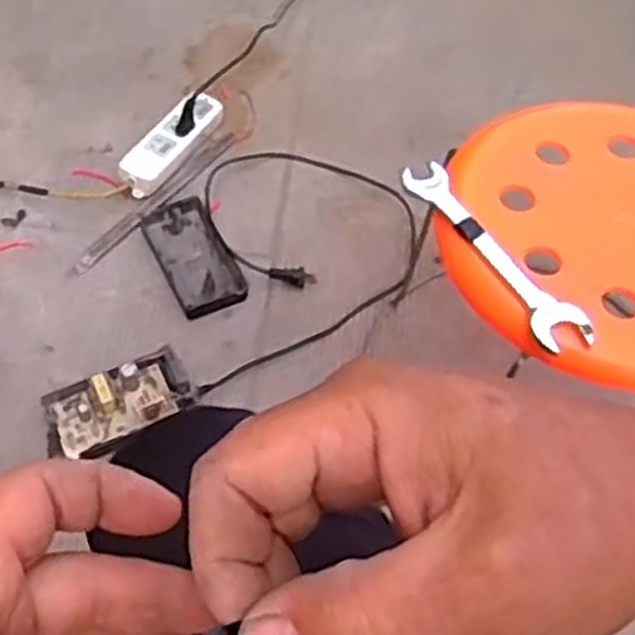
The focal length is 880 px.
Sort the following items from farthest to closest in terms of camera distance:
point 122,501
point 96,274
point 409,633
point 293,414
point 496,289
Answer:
point 96,274
point 496,289
point 122,501
point 293,414
point 409,633

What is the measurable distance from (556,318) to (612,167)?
17.0 cm

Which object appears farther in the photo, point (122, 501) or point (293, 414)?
point (122, 501)

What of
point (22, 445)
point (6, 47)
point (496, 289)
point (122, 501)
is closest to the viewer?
point (122, 501)

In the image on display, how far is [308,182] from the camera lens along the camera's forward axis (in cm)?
111.1

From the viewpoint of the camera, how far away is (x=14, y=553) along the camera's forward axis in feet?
0.69

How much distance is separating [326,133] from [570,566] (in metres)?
1.00

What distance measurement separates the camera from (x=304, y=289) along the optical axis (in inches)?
39.83

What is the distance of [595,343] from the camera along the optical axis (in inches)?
26.49

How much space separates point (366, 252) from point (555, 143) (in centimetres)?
32.6

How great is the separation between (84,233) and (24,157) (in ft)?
0.51

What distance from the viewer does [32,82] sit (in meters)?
1.16

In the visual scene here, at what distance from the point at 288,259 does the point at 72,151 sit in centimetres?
32.7

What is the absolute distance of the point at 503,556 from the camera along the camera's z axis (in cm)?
19.5

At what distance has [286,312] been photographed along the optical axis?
1.00 m

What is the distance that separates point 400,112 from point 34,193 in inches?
19.37

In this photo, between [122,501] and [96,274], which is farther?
[96,274]

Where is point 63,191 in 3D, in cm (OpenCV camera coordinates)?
(-31.5, -15.6, 105.2)

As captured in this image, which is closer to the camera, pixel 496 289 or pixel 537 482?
pixel 537 482

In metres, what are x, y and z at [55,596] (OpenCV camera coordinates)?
(-0.070, 0.075, 0.233)

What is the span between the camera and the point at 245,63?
118.4cm

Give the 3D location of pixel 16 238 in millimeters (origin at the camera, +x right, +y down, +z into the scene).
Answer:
(-361, -95, 1014)

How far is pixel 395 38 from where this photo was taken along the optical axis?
4.021ft
